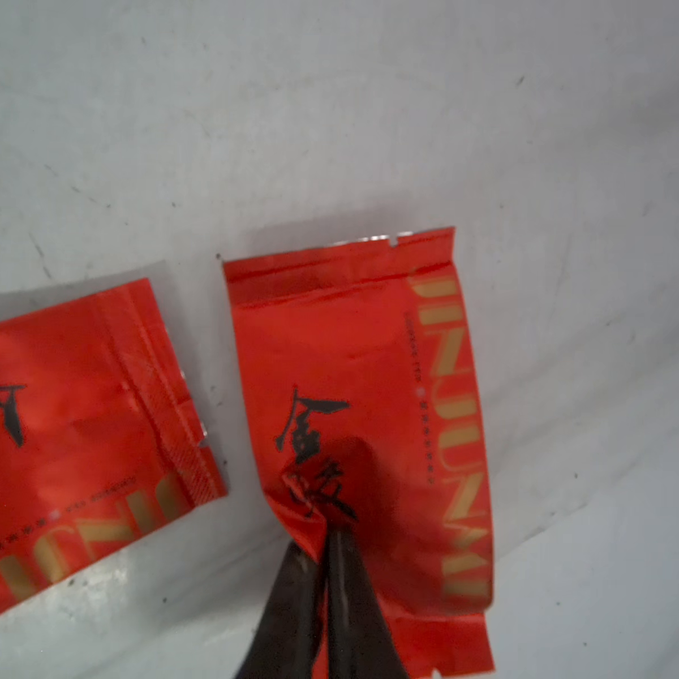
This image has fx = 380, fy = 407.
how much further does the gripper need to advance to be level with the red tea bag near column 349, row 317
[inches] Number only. 0.8
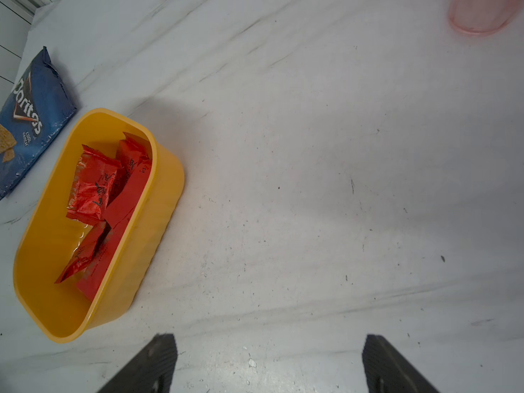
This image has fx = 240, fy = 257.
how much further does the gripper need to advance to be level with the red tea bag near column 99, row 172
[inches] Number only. 8.9
